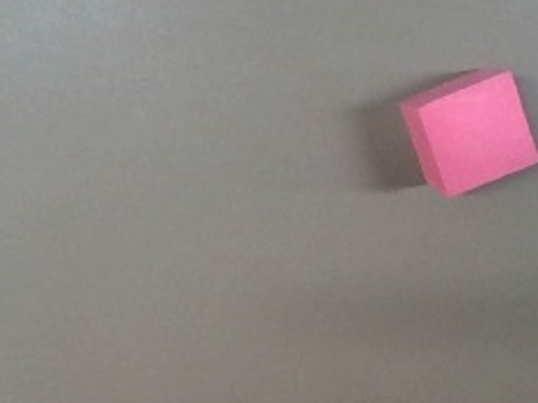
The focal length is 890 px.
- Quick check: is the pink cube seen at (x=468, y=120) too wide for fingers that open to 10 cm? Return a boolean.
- false
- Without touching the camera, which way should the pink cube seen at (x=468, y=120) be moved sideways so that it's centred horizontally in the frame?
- left
